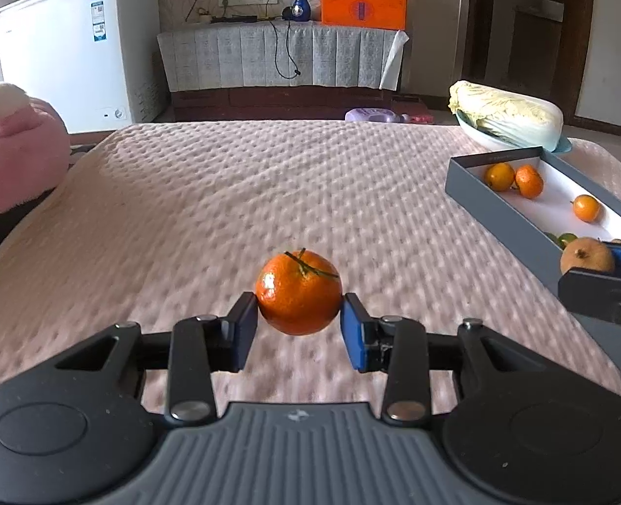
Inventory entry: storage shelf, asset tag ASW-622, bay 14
Work out how far pixel (582, 252) is from the camera's viewpoint. Round it. Answer in a sentence.
Seen from the camera, pixel (582, 252) lies at a depth of 5 inches.

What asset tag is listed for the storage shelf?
The storage shelf's asset tag is ASW-622.

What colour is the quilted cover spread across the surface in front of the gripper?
Pale pink

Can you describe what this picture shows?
A black gripper holds a small orange fruit above a pink quilted cover, with a grey box of fruit and a cabbage off to the right.

Is it the tangerine at (298, 292) or the pink plush at (2, 144) that's closer to the camera? Answer in a sentence.
In the depth comparison of the tangerine at (298, 292) and the pink plush at (2, 144), the closer one is the tangerine.

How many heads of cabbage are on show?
One

